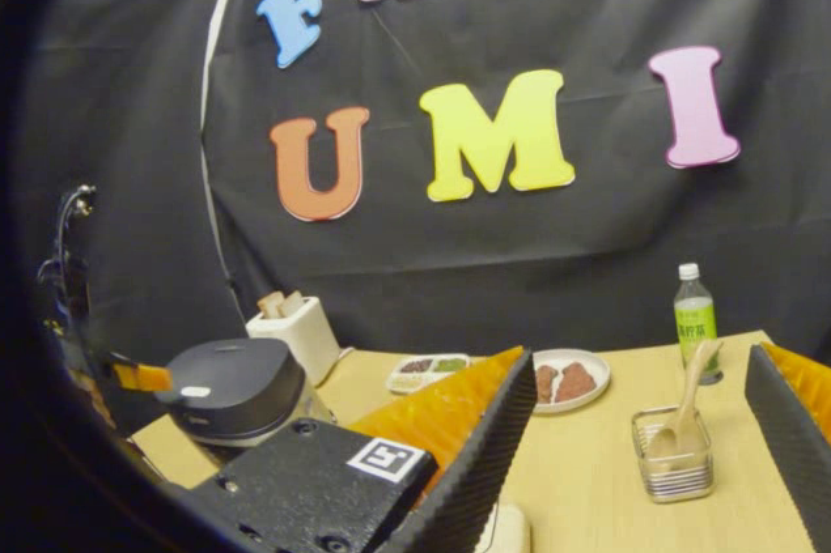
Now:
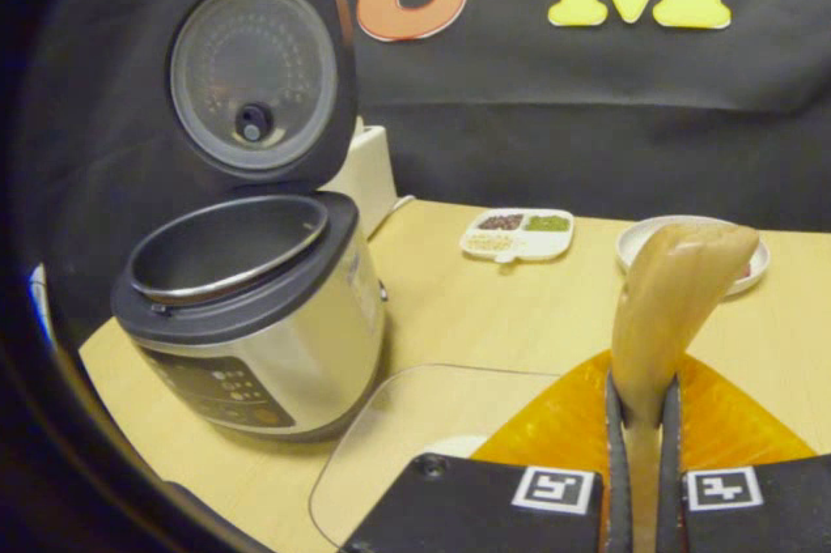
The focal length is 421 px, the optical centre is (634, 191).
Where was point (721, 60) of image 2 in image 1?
[573, 212]
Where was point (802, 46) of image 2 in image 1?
[639, 185]
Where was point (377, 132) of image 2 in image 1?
[314, 302]
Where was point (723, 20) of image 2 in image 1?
[568, 176]
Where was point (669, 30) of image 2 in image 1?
[525, 193]
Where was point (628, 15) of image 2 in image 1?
[490, 185]
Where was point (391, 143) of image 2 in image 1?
[327, 308]
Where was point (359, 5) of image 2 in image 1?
[279, 188]
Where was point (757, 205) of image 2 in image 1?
[624, 328]
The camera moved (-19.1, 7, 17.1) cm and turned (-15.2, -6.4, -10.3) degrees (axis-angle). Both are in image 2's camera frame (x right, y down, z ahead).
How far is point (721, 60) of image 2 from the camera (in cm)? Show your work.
In image 1: (573, 212)
Lens distortion: too large to triangulate
Estimated depth ≈ 75.9 cm
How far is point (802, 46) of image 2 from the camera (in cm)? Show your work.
In image 1: (639, 185)
Lens distortion: too large to triangulate
Estimated depth ≈ 72.7 cm
